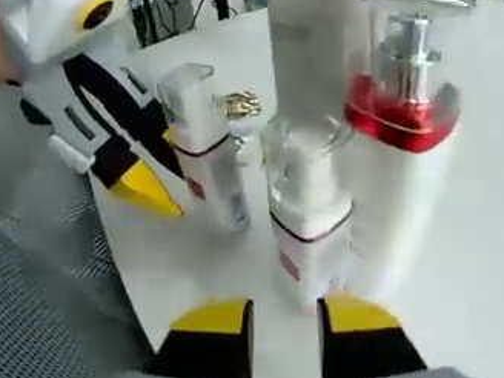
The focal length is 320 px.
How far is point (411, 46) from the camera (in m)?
0.09
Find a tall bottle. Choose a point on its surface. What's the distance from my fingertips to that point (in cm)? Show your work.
Where the fingertips would meet: at (315, 285), depth ≈ 12.8 cm
Tall bottle: at (205, 146), depth ≈ 16.6 cm
Forward = object depth - fingertip depth = 16.6 - 12.8 = 3.8 cm
Right of the fingertips ≈ -5.5 cm
Down from the fingertips ≈ -5.9 cm
Straight-line distance = sqrt(forward^2 + right^2 + down^2) = sqrt(3.8^2 + (-5.5)^2 + (-5.9)^2) = 8.9 cm
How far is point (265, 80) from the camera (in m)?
0.41
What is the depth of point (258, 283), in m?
0.19
